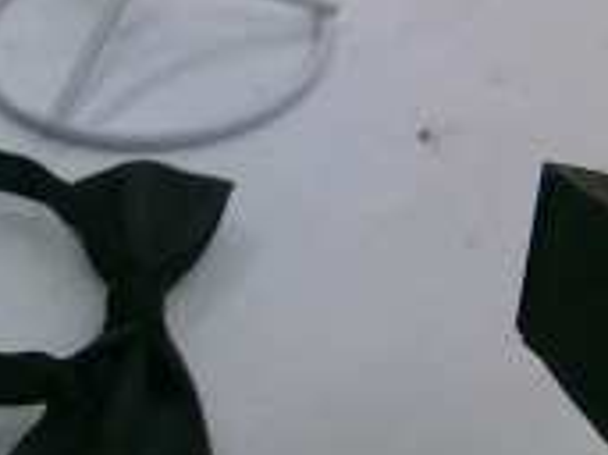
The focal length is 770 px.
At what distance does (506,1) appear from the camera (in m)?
0.31

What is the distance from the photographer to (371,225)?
0.23 metres

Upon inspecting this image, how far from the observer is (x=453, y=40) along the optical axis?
295 mm

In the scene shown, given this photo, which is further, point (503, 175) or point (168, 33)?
point (168, 33)

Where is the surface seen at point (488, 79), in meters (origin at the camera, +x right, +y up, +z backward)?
(0.062, 0.052, -0.282)

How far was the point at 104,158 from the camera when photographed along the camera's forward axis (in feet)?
0.80

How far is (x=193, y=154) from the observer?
0.25 meters

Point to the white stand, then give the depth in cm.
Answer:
(154, 33), 28.9 cm

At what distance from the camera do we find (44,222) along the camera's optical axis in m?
0.22

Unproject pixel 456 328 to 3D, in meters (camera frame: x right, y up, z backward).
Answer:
(0.038, -0.025, -0.213)

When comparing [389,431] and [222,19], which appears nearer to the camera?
[389,431]

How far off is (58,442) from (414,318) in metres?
0.10

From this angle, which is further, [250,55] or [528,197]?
[250,55]

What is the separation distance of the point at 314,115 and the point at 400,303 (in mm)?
77

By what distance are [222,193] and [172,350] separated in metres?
0.05

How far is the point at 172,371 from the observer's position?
0.18 m

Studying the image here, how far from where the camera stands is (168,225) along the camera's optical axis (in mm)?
208

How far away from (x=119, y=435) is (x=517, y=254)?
122 millimetres
